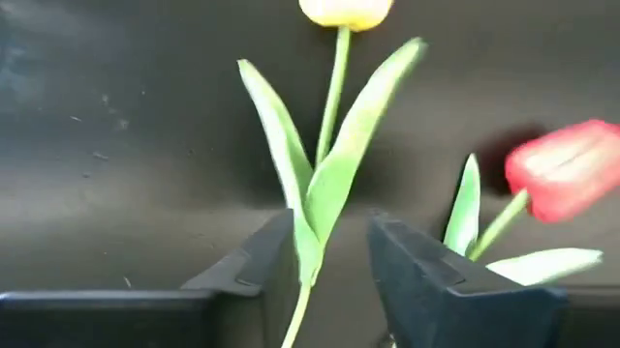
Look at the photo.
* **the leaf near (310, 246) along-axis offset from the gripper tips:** 0.5 inches.
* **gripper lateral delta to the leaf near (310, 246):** 0.4 inches to the left.
